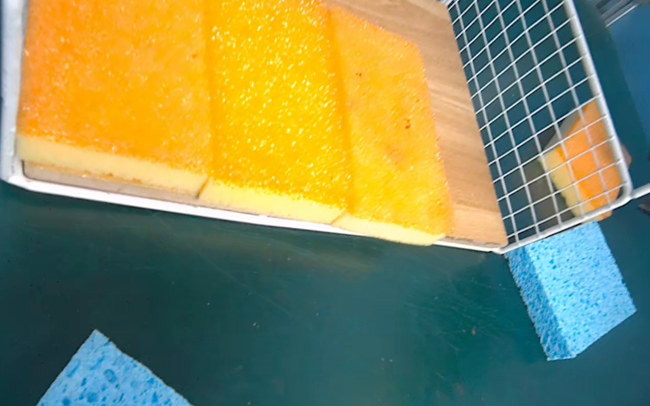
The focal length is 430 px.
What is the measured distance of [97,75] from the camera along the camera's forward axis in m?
0.15

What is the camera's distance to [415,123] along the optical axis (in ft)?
0.86

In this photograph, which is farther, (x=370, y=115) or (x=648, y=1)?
(x=648, y=1)

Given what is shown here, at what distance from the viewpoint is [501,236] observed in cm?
31.1

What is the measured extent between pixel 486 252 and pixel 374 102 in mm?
139

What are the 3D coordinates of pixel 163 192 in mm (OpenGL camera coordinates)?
(-68, 4, -173)

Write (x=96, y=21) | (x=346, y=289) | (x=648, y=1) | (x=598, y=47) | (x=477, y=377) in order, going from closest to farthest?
(x=96, y=21) < (x=346, y=289) < (x=477, y=377) < (x=598, y=47) < (x=648, y=1)

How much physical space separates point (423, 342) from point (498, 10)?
239 mm

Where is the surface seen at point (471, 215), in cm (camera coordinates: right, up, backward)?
(9.0, -1.1, -30.0)

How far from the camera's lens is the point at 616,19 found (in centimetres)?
71.0

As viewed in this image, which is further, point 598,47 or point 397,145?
point 598,47

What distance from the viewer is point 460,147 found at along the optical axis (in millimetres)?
323

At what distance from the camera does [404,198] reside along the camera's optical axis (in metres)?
0.23

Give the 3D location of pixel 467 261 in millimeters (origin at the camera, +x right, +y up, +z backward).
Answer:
(90, -39, -303)

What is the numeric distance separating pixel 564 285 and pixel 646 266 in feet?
0.68

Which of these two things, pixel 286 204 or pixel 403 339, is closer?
pixel 286 204

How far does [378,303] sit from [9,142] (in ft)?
0.61

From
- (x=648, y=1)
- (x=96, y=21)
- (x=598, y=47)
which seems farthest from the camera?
(x=648, y=1)

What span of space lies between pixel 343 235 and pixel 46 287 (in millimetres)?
153

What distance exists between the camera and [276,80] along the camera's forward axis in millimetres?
207

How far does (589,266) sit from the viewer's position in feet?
1.20

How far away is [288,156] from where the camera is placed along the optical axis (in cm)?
19.3

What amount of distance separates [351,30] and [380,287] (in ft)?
0.43
